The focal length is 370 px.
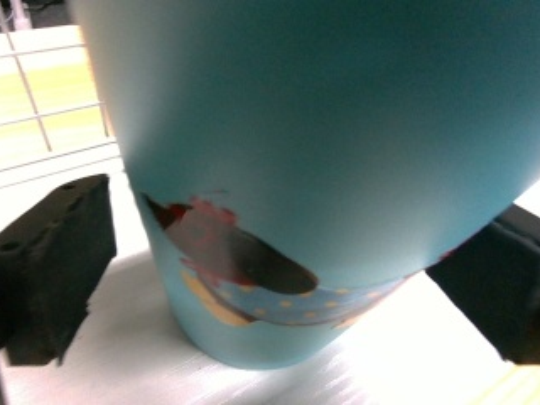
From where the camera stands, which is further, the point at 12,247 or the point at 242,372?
the point at 242,372

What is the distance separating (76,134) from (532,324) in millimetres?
197

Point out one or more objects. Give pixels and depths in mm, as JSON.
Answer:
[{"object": "teal cup", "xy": [319, 144], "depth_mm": 35}]

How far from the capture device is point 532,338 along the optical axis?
2.80 inches

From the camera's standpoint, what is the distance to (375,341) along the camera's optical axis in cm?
12.1

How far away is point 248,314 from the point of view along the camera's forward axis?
0.065 meters

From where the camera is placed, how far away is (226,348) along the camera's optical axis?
0.084 meters

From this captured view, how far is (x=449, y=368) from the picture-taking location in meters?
0.120

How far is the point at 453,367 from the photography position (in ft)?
0.394

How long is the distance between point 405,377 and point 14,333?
0.351 ft

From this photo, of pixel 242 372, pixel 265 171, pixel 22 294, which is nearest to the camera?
pixel 265 171

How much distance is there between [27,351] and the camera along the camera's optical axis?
62mm

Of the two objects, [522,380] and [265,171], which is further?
[522,380]

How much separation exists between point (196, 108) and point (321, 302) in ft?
0.129

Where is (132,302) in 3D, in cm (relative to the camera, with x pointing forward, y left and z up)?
(11.6, 4.5, -3.3)

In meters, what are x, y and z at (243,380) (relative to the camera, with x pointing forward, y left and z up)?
(0.107, 0.008, -0.052)

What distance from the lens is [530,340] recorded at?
71 millimetres
